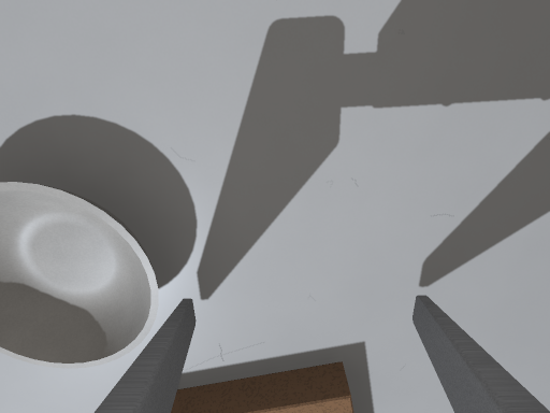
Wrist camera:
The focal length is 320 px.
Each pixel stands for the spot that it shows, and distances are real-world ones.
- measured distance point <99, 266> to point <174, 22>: 11 cm
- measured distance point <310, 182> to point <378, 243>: 4 cm
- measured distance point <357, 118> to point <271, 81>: 4 cm
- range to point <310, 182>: 14 cm
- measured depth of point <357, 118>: 13 cm
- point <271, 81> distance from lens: 12 cm
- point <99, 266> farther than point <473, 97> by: 2 cm
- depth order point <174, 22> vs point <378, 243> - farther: point <378, 243>
